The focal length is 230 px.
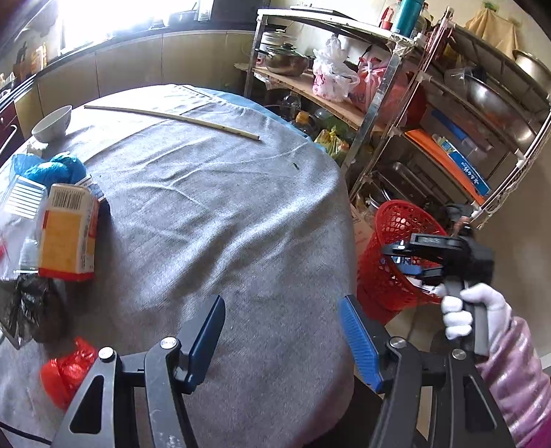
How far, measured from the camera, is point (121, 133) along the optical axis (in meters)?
0.33

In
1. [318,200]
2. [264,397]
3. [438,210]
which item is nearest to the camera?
[264,397]

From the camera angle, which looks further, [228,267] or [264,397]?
[228,267]

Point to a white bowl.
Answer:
(53, 124)

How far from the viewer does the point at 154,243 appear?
0.21 m

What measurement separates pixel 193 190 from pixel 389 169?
2.188 ft

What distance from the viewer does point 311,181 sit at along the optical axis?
0.31m

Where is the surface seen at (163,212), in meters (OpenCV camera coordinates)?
(-0.128, -0.015, 0.237)

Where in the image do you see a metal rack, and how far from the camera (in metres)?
(407, 99), 0.439 metres

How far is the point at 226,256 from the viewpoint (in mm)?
217

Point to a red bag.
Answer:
[68, 372]

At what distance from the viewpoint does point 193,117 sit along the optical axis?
0.39 m

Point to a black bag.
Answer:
(29, 308)

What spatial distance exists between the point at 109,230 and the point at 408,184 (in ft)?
2.67

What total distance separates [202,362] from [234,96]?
564 millimetres

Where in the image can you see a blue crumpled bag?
[59,169]

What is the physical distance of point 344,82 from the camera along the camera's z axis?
1.837 feet

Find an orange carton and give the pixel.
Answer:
(68, 233)

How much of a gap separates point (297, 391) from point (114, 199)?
11.72 inches

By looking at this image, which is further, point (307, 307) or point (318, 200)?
point (318, 200)

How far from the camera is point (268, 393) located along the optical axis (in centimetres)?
14.5

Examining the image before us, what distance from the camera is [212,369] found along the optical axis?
0.493 ft

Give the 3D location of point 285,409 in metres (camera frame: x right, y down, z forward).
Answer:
(0.007, 0.151, 0.138)
